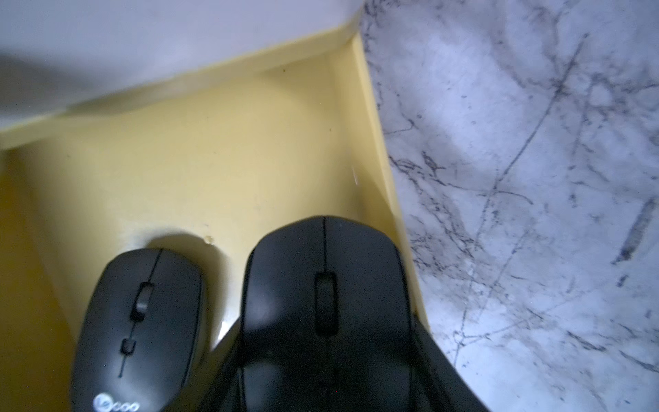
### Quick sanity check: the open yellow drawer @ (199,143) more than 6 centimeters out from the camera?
Yes

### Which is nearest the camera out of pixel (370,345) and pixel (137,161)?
Pixel (370,345)

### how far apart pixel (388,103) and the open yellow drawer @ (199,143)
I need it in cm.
11.0 centimeters

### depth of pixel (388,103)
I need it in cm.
13.7 centimeters

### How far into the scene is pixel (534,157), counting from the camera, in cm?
14.3 centimeters

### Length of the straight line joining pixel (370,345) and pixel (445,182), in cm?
10.7 centimeters

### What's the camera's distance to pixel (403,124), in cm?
13.8 centimeters

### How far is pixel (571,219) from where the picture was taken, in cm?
14.7 centimeters

